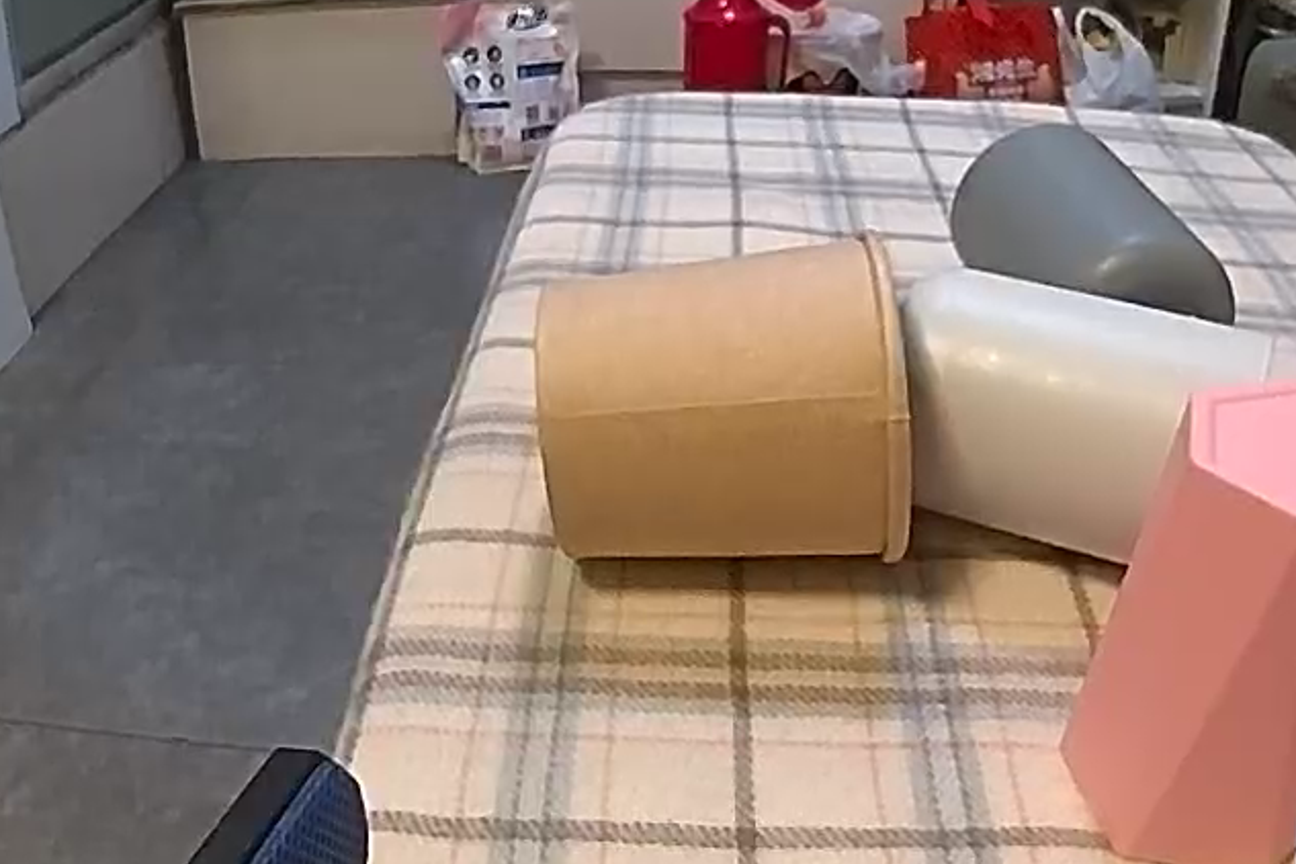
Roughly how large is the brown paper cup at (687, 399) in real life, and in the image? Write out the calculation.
Physical span ~ 8.7 cm
Edge pixels: (537, 399), (908, 399)
Span in pixels = 908 - 537 = 371 px
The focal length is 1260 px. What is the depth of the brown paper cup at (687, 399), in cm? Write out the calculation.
Depth = focal length * physical span / span in pixels = 1260 * 8.7 / 371 = 29.5 cm
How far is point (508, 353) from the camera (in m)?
0.42
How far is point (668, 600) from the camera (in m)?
0.32
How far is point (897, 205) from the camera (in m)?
0.55
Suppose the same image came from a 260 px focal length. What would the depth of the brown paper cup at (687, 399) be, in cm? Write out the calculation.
Depth = focal length * physical span / span in pixels = 260 * 8.7 / 371 = 6.1 cm
